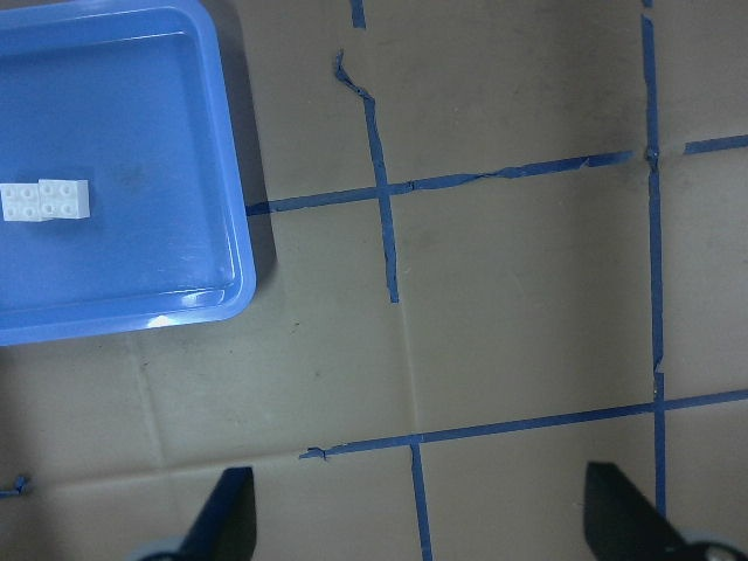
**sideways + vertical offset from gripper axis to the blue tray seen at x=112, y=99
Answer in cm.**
left by 23.6 cm, then up by 18.2 cm

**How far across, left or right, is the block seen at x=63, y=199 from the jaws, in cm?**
left by 27.6 cm

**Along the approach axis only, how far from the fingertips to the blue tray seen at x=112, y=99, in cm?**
31.3 cm

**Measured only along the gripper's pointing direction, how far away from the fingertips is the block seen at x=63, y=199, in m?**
0.304 m

